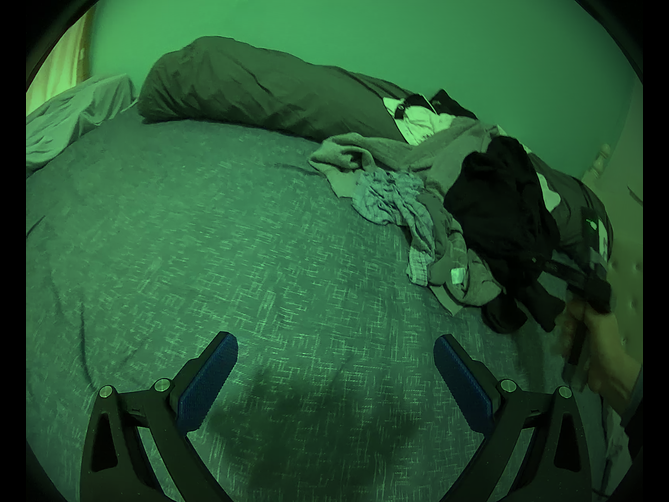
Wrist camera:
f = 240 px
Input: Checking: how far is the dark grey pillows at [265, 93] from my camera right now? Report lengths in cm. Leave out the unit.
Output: 41.4
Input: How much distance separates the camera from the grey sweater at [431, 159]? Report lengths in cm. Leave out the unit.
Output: 44.1
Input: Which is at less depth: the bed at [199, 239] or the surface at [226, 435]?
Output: surface at [226, 435]
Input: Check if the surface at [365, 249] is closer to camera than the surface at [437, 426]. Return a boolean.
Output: false
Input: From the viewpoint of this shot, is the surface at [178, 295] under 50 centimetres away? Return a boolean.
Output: true
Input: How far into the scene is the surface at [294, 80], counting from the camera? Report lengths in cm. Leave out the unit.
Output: 42.2
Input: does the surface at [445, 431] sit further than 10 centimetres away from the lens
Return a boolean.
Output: true
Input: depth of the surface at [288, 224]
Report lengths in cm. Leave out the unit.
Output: 30.9
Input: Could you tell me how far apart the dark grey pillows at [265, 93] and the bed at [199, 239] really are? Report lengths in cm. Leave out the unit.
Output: 38.8
